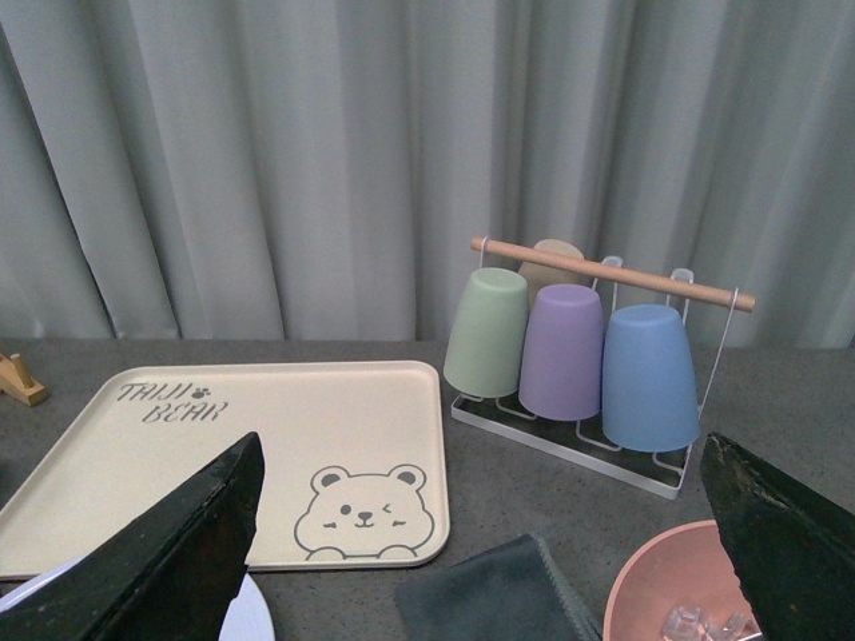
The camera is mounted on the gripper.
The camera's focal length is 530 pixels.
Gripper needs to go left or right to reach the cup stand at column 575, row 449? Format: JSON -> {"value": "right"}
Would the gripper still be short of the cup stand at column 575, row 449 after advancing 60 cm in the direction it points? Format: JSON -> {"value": false}
